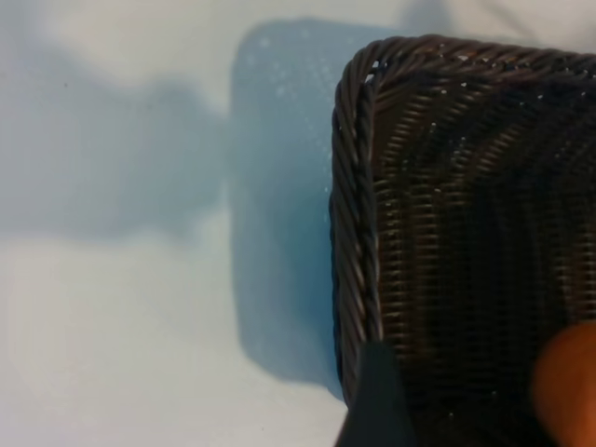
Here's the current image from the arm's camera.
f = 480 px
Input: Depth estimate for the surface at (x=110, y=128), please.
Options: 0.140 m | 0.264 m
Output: 0.264 m
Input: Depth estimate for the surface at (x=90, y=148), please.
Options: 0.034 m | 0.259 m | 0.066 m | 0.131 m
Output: 0.259 m
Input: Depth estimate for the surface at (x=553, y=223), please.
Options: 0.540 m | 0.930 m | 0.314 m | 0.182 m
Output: 0.314 m
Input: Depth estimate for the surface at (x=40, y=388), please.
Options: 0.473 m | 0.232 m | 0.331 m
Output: 0.232 m
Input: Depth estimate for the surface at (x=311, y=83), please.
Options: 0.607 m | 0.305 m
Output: 0.305 m
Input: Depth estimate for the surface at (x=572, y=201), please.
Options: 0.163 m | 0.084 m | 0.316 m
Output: 0.316 m
